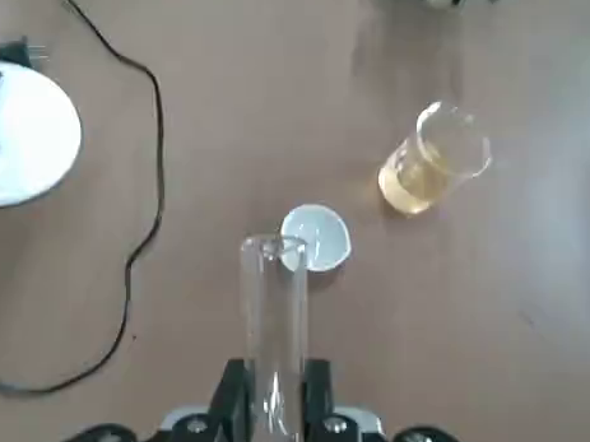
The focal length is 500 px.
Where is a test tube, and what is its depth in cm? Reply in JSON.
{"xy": [274, 260], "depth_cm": 14.4}
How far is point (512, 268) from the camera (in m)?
0.554
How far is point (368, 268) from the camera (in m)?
0.499
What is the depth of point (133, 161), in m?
0.466
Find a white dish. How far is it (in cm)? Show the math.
Position in the image: (317, 224)
Edge pixels: (297, 207), (340, 264)
Apparent size = sqrt((340 - 297)**2 + (264 - 207)**2) = 71 px
Actual size ~ 6.8 cm
Distance = focal length * actual size / apparent size = 500 * 6.8 / 71 = 47.9 cm
